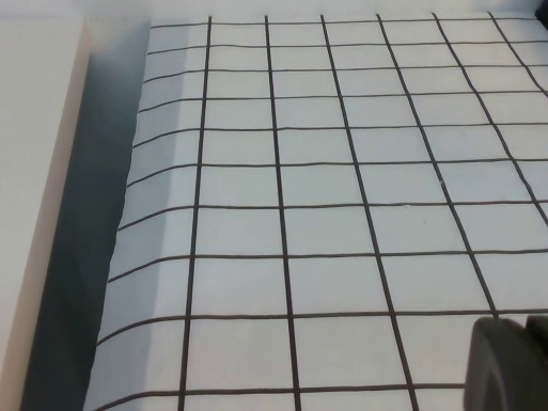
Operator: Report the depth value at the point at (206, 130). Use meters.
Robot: 0.469 m
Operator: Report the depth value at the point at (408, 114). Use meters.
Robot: 0.497 m
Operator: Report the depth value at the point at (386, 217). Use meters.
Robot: 0.410 m
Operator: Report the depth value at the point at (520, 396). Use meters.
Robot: 0.081 m
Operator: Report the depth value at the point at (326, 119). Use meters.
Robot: 0.488 m
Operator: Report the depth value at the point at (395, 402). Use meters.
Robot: 0.314 m
